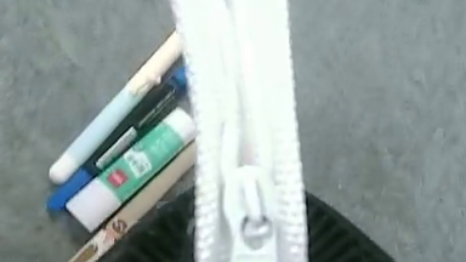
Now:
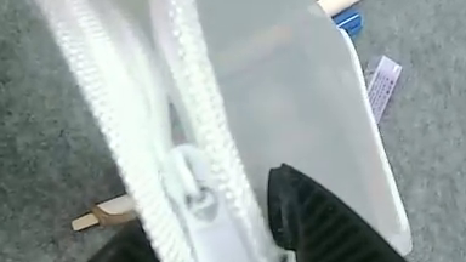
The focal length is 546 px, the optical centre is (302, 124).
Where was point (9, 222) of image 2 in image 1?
out of view
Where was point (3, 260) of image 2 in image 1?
out of view
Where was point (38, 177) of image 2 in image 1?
out of view
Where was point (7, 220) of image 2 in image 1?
out of view
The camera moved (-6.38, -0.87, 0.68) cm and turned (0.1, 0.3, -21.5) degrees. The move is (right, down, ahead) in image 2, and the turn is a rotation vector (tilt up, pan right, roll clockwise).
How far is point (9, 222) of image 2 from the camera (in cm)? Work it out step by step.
In image 1: out of view, so can't triangulate
Depth by eye ≈ 26.1 cm
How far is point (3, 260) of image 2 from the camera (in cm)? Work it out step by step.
In image 1: out of view, so can't triangulate
Depth by eye ≈ 25.9 cm
